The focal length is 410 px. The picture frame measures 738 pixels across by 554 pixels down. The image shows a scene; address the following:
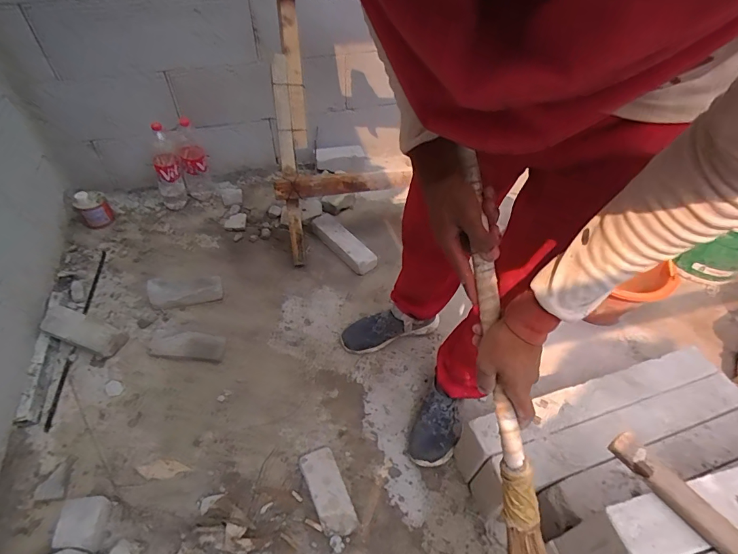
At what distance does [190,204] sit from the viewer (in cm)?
150.6

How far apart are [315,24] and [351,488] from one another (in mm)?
1325

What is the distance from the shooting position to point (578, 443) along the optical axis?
799 mm

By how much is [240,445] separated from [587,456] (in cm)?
73.9

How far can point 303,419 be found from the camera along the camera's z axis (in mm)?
1005

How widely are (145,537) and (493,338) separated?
2.729 feet

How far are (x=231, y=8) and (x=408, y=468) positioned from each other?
140.7 centimetres

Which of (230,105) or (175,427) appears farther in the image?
(230,105)

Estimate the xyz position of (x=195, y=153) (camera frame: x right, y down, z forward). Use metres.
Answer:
(-0.577, -0.410, 1.367)

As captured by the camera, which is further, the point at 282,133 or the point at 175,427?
the point at 282,133

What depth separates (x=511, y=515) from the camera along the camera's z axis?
51.8cm

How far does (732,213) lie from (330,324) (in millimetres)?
974

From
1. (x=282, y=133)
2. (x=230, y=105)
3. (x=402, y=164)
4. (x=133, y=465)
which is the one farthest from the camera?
(x=402, y=164)

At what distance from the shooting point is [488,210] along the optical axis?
50.0 centimetres

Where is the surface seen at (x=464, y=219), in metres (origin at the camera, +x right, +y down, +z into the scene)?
(0.116, -0.070, 0.497)

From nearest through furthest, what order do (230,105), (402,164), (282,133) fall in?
(282,133)
(230,105)
(402,164)

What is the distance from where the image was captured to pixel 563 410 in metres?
0.84

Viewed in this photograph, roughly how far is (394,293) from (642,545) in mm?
684

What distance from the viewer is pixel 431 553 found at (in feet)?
2.73

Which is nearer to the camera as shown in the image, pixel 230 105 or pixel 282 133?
pixel 282 133

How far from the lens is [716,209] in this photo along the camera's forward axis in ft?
1.11

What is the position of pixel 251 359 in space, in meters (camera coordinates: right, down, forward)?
(-0.317, 0.223, 1.110)

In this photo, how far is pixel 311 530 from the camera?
85.0 cm
